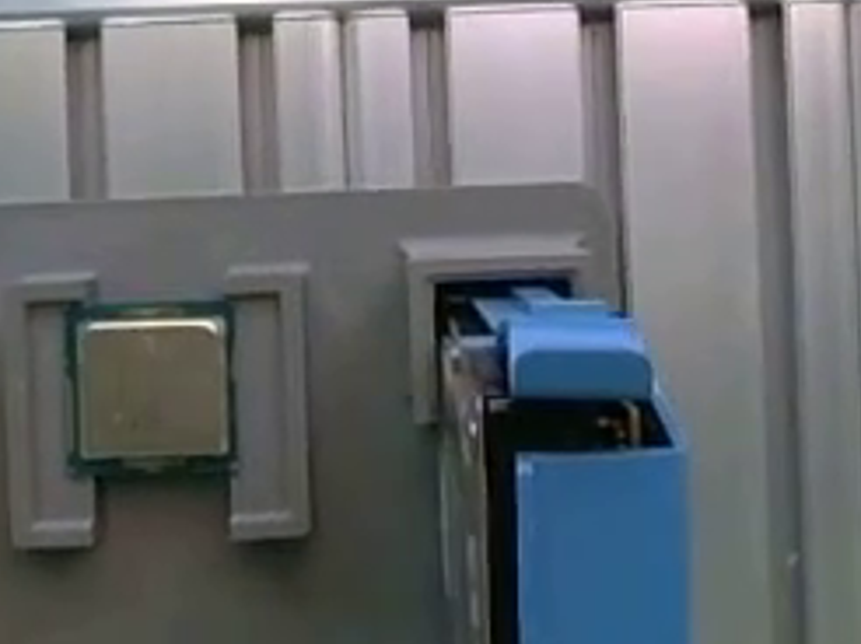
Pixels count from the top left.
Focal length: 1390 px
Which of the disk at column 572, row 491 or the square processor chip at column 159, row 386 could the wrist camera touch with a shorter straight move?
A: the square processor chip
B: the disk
B

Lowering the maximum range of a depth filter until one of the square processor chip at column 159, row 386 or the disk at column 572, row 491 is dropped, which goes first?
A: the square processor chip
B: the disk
A

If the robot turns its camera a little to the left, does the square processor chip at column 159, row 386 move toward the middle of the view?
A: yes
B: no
A

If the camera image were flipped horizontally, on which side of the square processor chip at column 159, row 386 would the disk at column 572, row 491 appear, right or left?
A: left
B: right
A

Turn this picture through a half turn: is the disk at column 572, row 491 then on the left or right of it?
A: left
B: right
A

